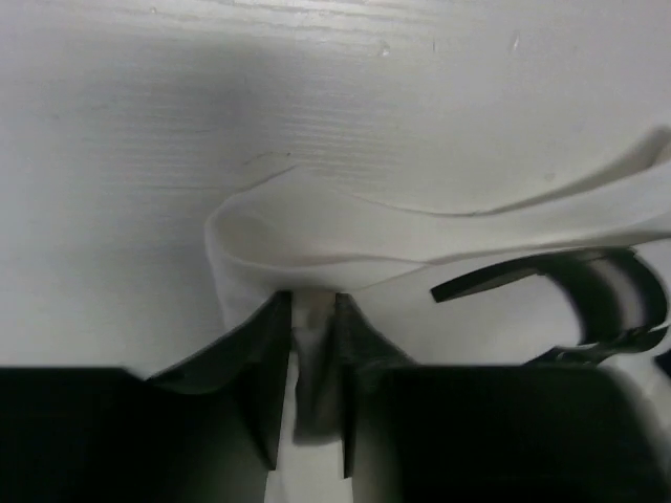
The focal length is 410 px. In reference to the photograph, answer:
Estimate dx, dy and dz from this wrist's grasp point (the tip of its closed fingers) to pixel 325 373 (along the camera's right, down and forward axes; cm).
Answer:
(0.5, 2.7, 0.4)

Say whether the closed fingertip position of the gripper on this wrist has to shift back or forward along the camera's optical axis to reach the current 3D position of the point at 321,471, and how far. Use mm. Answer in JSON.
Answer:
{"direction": "forward", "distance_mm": 62}

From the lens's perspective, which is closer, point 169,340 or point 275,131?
point 275,131

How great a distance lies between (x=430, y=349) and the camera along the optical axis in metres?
0.167

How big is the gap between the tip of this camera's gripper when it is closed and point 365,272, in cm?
2.3

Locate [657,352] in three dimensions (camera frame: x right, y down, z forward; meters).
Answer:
(0.145, 0.043, 0.179)

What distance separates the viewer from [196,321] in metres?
0.157

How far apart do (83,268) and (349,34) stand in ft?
0.383

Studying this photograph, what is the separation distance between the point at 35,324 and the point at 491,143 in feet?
0.579

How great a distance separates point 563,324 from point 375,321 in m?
0.076

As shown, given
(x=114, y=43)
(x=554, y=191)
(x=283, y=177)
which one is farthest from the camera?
(x=554, y=191)

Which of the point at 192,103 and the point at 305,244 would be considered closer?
the point at 192,103

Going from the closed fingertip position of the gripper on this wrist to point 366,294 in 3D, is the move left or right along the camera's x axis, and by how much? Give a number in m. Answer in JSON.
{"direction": "right", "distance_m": 0.020}

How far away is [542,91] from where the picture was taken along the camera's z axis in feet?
0.468

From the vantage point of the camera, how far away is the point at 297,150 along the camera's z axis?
13.6 centimetres

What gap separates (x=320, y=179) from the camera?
0.141 metres

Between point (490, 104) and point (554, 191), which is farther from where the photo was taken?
point (554, 191)

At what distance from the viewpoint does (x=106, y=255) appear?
14.0cm

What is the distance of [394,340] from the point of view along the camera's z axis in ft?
0.541

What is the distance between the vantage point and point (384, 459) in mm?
50

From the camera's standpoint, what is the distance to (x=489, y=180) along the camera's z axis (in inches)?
6.08

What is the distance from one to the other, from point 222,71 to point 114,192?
0.169ft

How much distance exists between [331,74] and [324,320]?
0.278 ft

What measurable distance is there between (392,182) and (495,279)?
5.9 cm

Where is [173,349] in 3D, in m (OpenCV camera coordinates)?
(-0.060, 0.037, 0.161)

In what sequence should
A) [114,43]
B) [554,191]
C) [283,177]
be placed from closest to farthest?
1. [114,43]
2. [283,177]
3. [554,191]

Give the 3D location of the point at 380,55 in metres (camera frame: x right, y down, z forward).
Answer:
(0.016, -0.062, 0.127)
